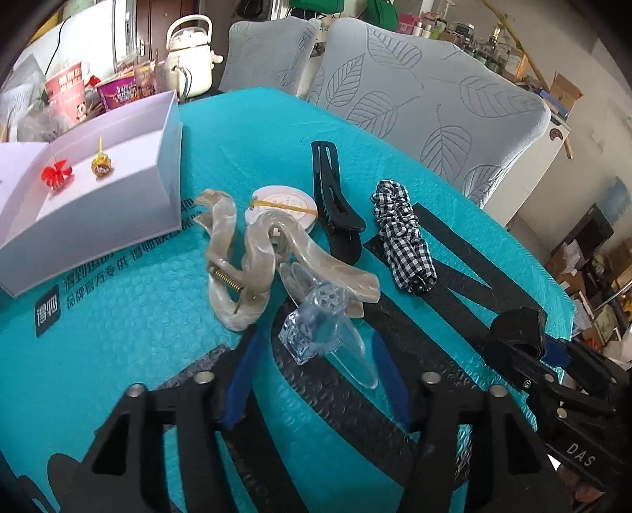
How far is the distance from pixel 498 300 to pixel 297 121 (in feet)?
1.00

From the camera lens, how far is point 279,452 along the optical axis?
0.09 metres

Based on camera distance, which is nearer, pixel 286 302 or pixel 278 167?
pixel 286 302

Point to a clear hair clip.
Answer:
(324, 335)

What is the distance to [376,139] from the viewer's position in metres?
0.26

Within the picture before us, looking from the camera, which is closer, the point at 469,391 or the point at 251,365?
the point at 469,391

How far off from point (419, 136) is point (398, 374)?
0.40 meters

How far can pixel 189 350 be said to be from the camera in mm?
115

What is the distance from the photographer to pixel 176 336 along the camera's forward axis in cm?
11.8

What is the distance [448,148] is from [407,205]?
254mm

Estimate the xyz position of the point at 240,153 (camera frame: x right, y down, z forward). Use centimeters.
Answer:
(-7.7, -11.8, 22.4)

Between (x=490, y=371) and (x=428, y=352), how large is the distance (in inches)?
2.23

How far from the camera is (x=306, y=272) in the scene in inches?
4.66

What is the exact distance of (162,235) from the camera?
0.15 metres

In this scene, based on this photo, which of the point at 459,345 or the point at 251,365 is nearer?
the point at 251,365

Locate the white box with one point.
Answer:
[98,189]

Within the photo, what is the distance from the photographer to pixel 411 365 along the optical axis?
83mm

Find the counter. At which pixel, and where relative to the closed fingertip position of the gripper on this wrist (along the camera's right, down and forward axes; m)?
(119, 354), offset (-0.117, 0.018, -0.028)

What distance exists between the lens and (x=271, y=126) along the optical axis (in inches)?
10.41

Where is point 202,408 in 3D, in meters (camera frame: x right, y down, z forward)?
(-0.035, 0.044, 0.060)
